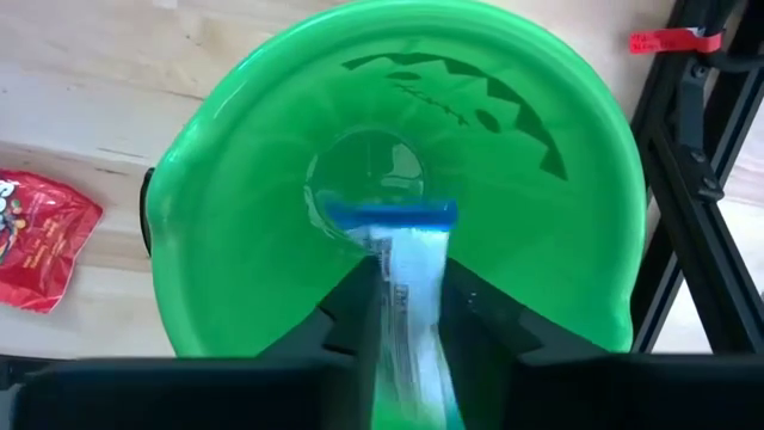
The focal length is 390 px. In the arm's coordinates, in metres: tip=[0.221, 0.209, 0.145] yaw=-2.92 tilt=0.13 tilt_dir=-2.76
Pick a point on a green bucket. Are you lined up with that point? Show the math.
Green bucket: pixel (410, 100)
Where the gripper would land: (417, 277)
Offset right in the picture: about 0.016 m
Offset up in the picture: about 0.043 m
Picture right, in the arm's axes = (cos(yaw), sin(yaw)) = (cos(-2.92), sin(-2.92)) = (-0.976, -0.220)
Picture up, in the arm's axes = (-sin(yaw), cos(yaw)) = (0.220, -0.976)
Move = offset right * picture right + offset up * picture up = 0.016 * (-0.976, -0.220) + 0.043 * (0.220, -0.976) = (-0.006, -0.045) m
Target = tip + move = (0.221, 0.209) + (-0.006, -0.045) = (0.215, 0.164) m
Length of the move = sqrt((-0.006)^2 + (-0.045)^2) = 0.045 m
Lined up (within 0.02 m)? 0.045 >= 0.02, so no
